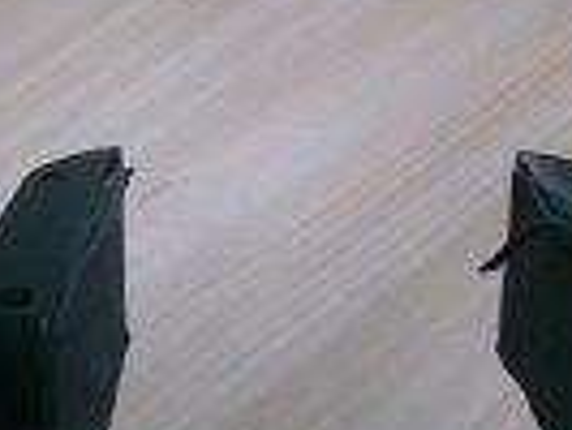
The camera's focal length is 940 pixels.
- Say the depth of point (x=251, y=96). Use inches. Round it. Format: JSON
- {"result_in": 8}
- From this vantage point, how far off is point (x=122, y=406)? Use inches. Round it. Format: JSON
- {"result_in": 6}
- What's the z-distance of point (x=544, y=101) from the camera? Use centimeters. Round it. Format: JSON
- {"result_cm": 21}
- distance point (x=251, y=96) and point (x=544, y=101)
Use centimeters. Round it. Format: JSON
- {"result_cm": 6}
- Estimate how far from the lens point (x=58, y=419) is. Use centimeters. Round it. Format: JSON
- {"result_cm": 7}
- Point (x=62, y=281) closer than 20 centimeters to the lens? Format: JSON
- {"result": true}
